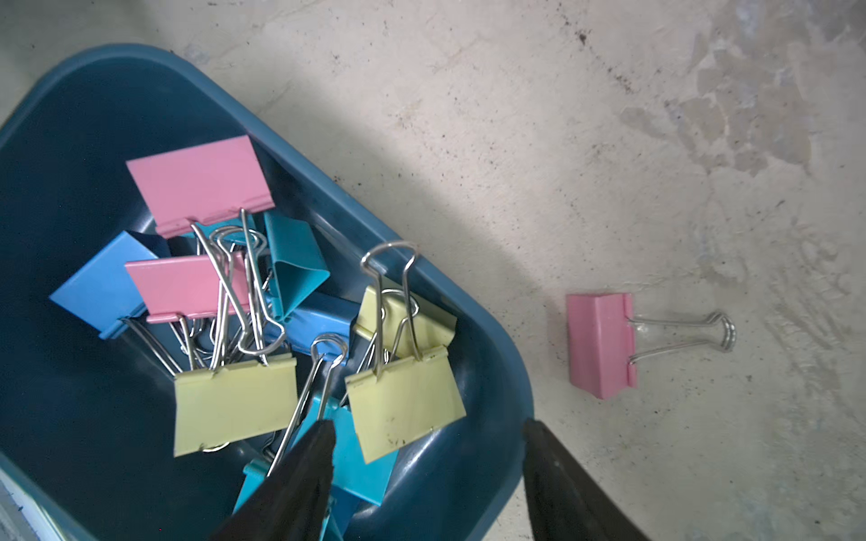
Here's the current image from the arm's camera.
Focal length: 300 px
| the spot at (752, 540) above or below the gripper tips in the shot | below |
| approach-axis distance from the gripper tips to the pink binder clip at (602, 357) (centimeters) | 6.4 |
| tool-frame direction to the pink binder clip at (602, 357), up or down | down |
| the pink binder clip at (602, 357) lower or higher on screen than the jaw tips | higher |
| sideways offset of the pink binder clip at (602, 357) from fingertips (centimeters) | right 9.2 |
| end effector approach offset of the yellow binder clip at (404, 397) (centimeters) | 4.3 |
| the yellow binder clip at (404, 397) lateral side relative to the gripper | left |
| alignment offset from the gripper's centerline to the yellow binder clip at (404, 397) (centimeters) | left 1.3 and down 3.0 |
